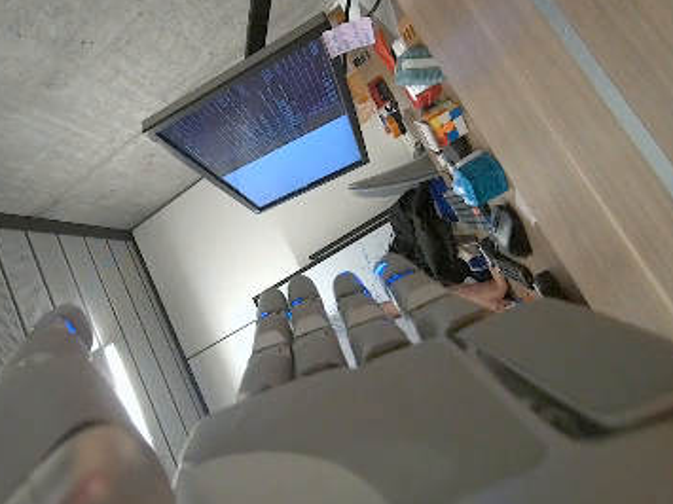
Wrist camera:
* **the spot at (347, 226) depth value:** 243 cm
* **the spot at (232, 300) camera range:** 249 cm
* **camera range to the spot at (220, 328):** 248 cm
